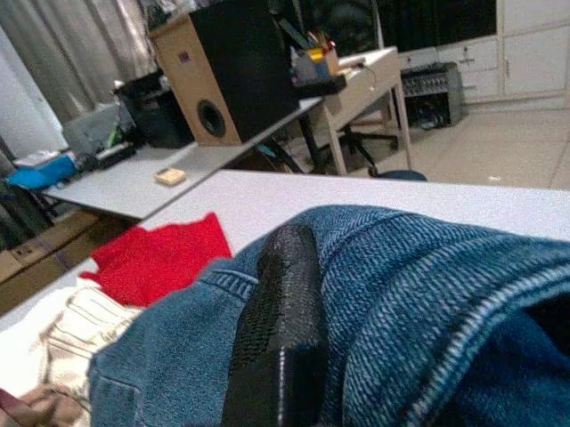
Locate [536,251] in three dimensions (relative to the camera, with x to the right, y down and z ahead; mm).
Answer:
(45, 7, 63)

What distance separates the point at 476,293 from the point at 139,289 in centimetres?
48.0

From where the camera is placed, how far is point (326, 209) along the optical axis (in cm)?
10.5

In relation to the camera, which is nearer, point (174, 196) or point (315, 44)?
point (174, 196)

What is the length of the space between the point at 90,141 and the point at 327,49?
2.842 ft

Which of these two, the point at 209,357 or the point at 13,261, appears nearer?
the point at 209,357

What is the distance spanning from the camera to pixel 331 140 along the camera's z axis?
1168 mm

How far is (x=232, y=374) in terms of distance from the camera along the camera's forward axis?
0.07 meters

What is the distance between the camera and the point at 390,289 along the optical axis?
0.220ft

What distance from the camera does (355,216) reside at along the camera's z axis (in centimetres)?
8.8

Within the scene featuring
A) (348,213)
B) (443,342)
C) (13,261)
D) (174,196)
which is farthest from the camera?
(13,261)

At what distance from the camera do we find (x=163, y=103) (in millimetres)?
1039

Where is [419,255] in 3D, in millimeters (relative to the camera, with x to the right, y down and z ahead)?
(26, 8, 71)

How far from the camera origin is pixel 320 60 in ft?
3.73

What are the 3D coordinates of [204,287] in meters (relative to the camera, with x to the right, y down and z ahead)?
(-0.028, 0.026, 0.125)

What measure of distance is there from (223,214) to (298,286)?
0.58 metres

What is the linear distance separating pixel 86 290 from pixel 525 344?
0.47 m

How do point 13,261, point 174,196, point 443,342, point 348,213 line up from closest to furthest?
1. point 443,342
2. point 348,213
3. point 174,196
4. point 13,261

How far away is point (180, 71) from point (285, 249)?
974mm

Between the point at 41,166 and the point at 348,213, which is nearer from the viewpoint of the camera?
the point at 348,213

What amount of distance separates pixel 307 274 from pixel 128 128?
1353 millimetres

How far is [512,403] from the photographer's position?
62 millimetres

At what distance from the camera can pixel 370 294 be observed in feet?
0.23
